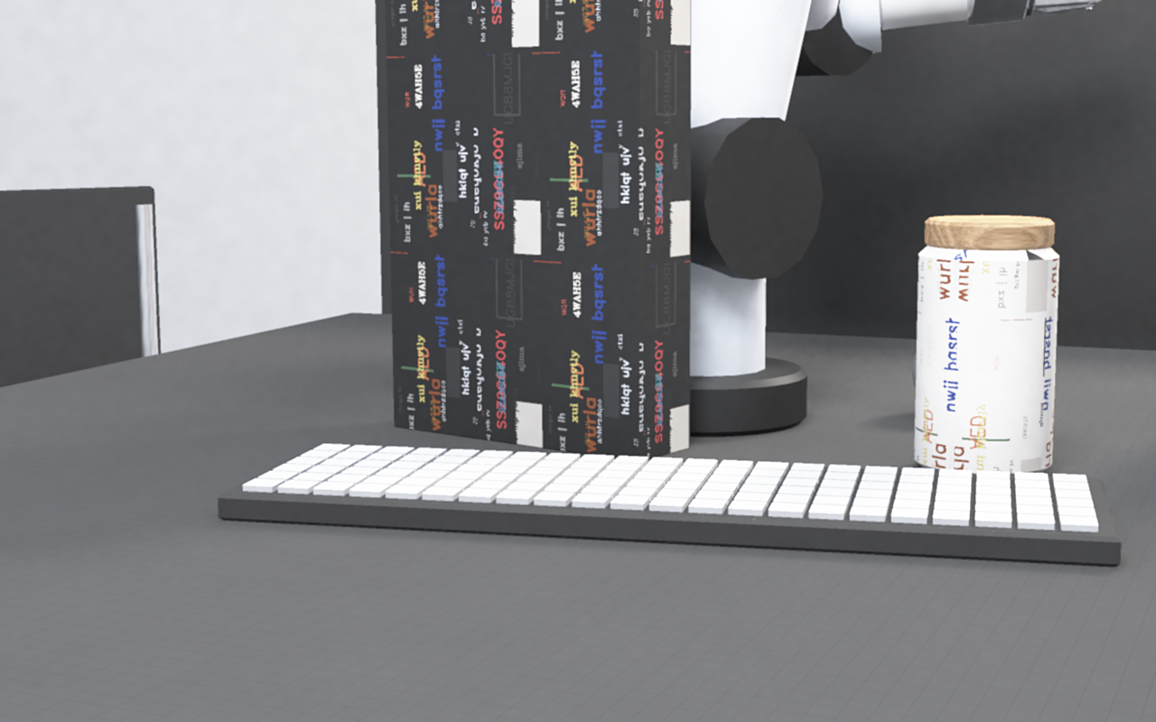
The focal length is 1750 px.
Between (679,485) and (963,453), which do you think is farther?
(963,453)

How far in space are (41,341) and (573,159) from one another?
2.003 metres

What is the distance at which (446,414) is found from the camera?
3.617ft

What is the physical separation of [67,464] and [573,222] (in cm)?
32.8

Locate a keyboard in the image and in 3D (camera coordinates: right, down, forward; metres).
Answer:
(691, 503), at (0.054, 0.068, 0.836)

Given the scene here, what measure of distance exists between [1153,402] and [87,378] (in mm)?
789

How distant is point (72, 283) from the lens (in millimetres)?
2840

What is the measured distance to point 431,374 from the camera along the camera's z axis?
3.629 ft

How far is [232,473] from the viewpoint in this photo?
992 mm

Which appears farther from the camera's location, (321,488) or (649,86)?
(649,86)

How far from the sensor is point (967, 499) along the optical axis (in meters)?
0.841

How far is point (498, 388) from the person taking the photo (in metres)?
1.074

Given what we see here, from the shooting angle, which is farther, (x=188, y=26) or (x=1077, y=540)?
(x=188, y=26)

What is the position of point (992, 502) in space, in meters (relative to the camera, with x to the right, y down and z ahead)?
(0.198, 0.068, 0.835)

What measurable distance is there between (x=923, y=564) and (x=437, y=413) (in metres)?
0.407

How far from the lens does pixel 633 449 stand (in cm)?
101.7

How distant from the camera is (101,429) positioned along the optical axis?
113.1cm

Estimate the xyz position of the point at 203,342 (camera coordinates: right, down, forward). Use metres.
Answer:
(-1.048, -0.052, 4.887)
